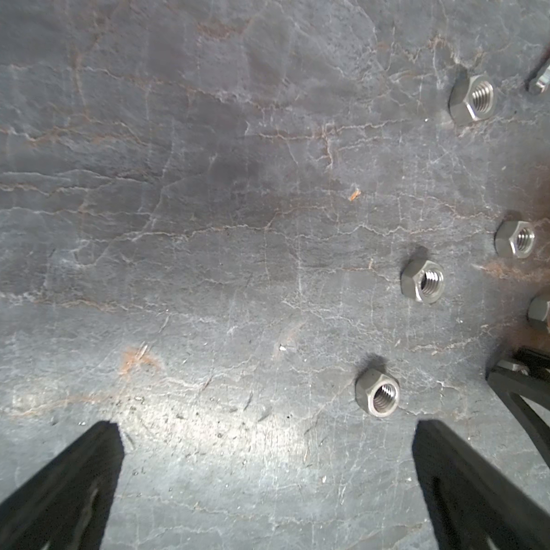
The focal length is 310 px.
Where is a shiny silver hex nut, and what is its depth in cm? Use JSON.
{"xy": [421, 281], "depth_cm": 19.6}
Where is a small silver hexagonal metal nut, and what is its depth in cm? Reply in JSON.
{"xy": [547, 310], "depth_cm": 22.7}
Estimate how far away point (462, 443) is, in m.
0.079
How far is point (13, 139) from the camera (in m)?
0.121
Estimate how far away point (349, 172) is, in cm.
17.2
